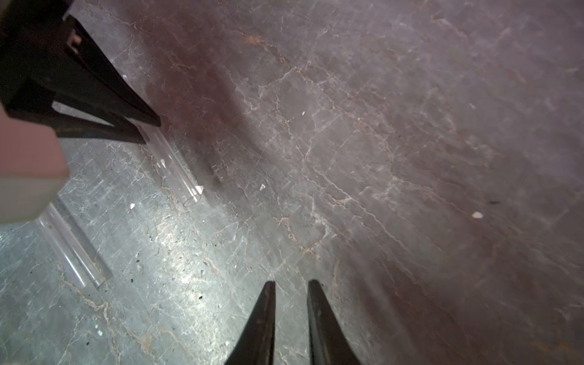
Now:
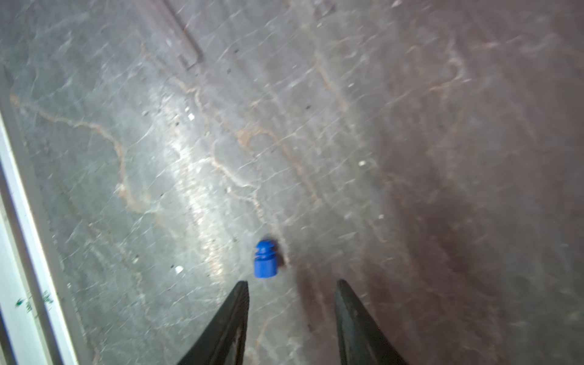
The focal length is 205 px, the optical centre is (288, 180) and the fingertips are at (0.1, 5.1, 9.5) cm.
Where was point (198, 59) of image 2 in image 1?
[106, 276]
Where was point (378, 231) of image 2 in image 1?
out of view
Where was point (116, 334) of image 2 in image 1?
out of view
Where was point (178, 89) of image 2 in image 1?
[89, 309]
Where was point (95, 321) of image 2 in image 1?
out of view
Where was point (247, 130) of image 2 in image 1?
[149, 334]
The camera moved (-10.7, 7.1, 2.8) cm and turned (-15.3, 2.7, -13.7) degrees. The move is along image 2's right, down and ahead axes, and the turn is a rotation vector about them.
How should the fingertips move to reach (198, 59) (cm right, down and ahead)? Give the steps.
Same point in image 1: (106, 276)
Lens distortion: small, but non-square pixels can throw off triangulation
Depth ≈ 14.8 cm
Right of the camera ≈ -6.5 cm
Down from the camera ≈ -8.2 cm
Offset = (right, down, depth) − fingertips = (-6.5, -8.2, 14.8) − (0.1, 5.1, 9.5) = (-6.6, -13.3, 5.3) cm
Is that point where the fingertips would close? no
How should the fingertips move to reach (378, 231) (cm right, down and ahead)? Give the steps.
Same point in image 1: out of view, so can't triangulate
Depth ≈ 14.8 cm
Right of the camera ≈ 6.5 cm
Down from the camera ≈ 3.5 cm
Offset = (right, down, depth) − fingertips = (6.5, 3.5, 14.8) − (0.1, 5.1, 9.5) = (6.4, -1.6, 5.3) cm
Is that point where the fingertips would close? no
